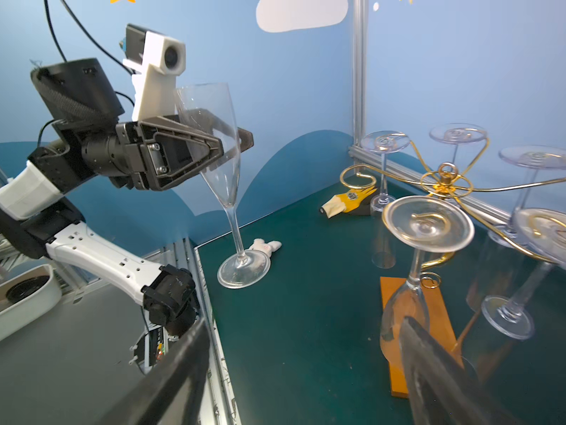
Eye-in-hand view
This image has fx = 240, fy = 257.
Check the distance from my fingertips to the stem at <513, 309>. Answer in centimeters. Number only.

27.6

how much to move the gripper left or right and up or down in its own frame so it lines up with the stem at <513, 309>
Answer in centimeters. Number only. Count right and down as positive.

[22.4, 12.3]

